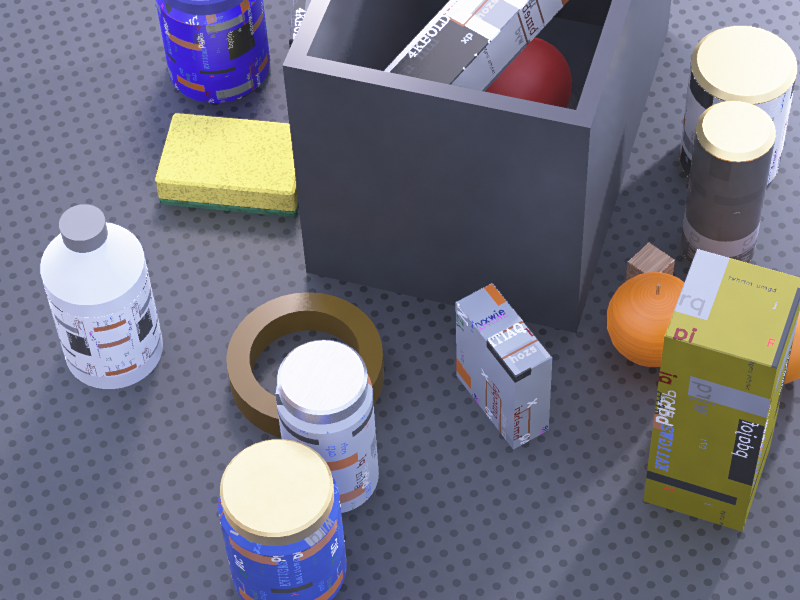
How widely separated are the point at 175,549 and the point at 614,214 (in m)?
0.409

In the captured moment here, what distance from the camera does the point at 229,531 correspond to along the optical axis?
1249mm

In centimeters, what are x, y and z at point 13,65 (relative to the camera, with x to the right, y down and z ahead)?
(-30.3, -18.4, 160.3)

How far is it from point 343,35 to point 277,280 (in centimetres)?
19.4

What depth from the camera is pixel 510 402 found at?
1.341 meters

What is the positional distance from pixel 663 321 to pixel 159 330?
13.71 inches

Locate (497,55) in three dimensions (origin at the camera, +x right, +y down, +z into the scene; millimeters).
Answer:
(68, -170, 1420)

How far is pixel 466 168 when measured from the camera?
4.349 ft

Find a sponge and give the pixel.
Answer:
(228,166)

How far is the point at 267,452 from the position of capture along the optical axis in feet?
4.132

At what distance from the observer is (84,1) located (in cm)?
164.1

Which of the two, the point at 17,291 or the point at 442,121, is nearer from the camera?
the point at 442,121

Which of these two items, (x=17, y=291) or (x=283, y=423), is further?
(x=17, y=291)

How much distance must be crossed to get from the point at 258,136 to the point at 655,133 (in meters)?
0.298

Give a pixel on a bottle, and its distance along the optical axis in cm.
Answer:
(101, 300), 134.0 cm

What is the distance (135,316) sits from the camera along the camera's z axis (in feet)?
4.499

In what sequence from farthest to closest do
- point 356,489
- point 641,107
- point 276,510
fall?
point 641,107
point 356,489
point 276,510

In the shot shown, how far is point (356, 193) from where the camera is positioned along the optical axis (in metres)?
1.382

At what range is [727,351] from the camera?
3.909 ft
